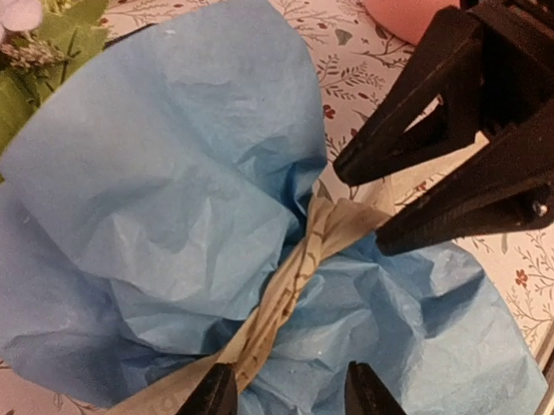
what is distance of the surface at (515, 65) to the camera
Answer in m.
approx. 0.089 m

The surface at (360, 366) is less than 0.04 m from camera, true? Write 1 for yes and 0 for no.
0

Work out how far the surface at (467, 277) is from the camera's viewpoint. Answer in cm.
approx. 12.9 cm

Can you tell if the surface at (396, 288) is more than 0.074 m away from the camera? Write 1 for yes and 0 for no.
1

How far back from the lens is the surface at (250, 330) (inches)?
approx. 4.6 in

